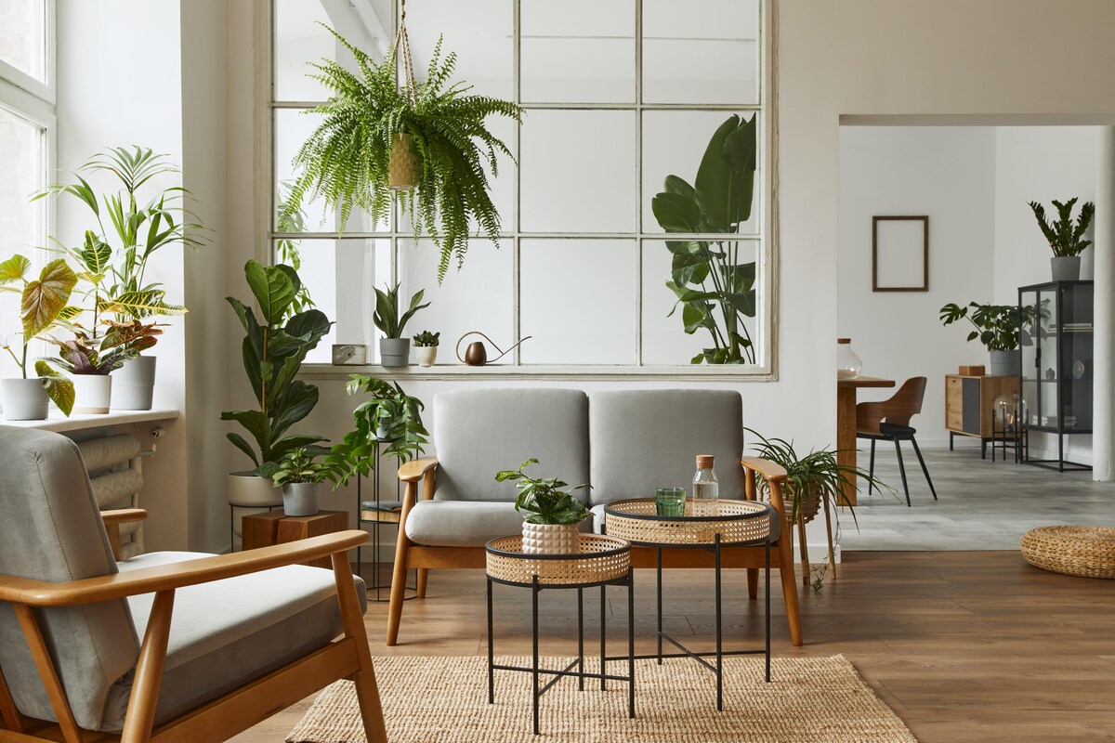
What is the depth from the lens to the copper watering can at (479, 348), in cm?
447.7
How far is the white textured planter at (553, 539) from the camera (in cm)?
249.2
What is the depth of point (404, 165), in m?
3.502
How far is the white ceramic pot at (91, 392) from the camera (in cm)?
329.9
